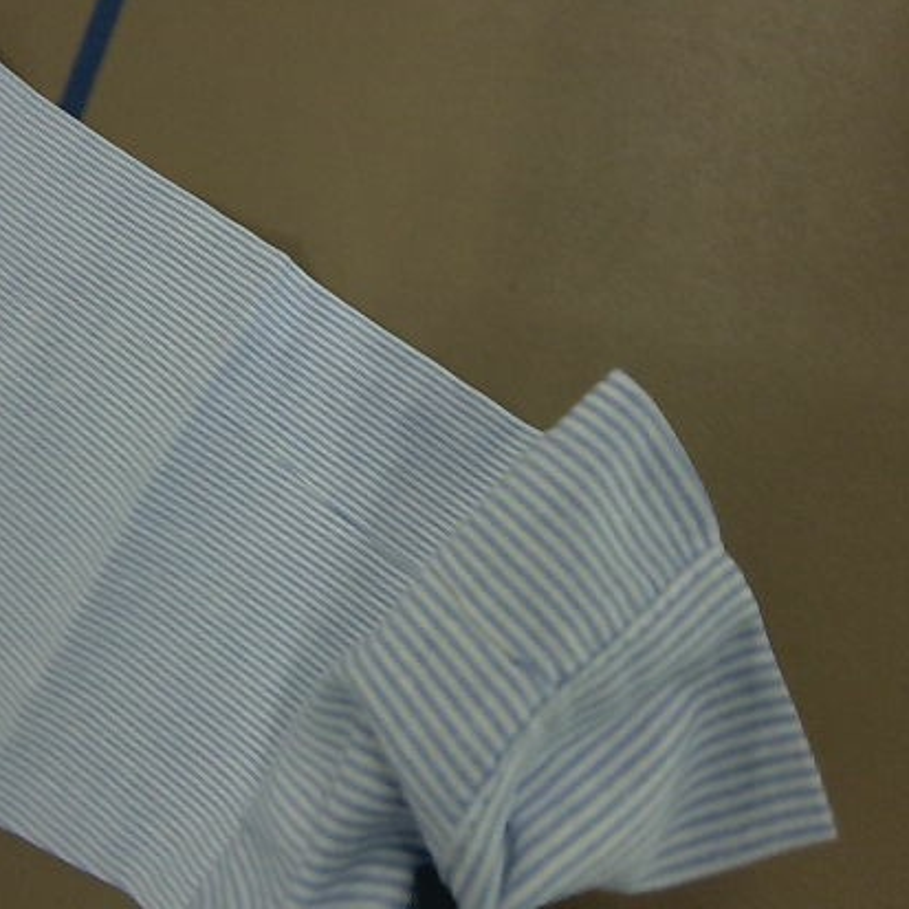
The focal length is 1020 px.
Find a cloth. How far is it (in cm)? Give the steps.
Position in the image: (80, 511)
Endpoints: (3, 824), (300, 272)
Span in the image = √((300 - 3)² + (824 - 272)²) = 627 px
Actual span ≈ 18.0 cm
Depth = focal length × actual span / span in the image = 1020 × 18.0 / 627 = 29.3 cm
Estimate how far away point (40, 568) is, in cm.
30.3
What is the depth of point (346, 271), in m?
0.310
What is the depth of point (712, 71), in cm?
30.6
